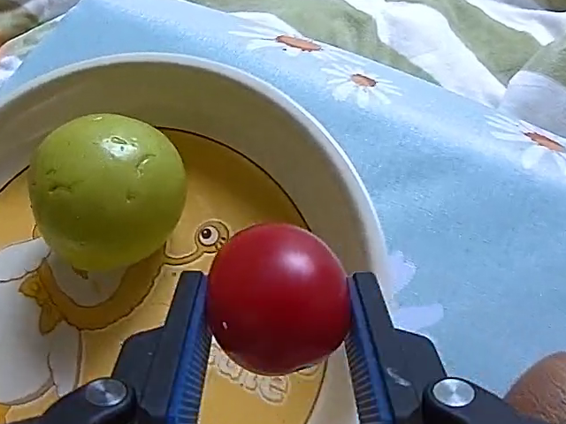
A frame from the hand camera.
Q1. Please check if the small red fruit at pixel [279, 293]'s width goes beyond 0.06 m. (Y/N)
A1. N.

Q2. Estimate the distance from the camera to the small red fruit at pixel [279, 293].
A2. Approx. 0.105 m.

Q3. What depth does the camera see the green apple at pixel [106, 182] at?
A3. Approx. 0.163 m.

